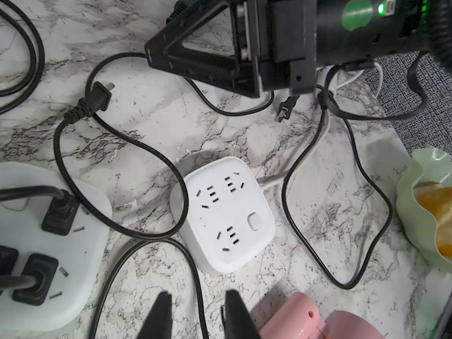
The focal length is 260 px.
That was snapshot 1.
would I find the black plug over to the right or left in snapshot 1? left
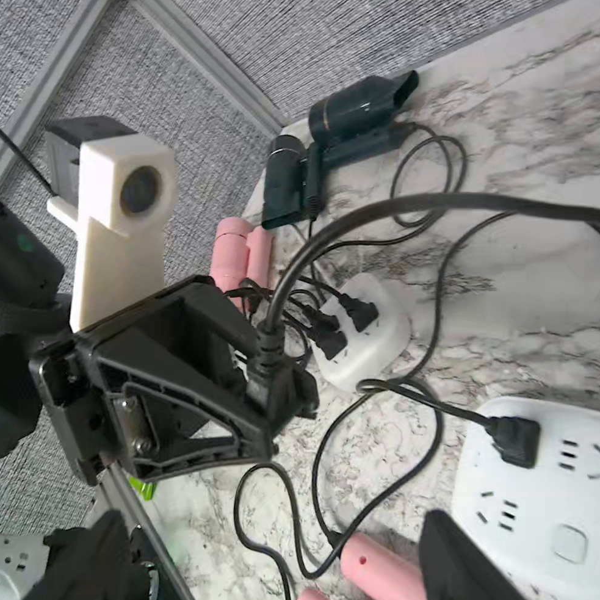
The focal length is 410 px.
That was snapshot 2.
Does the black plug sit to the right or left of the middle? right
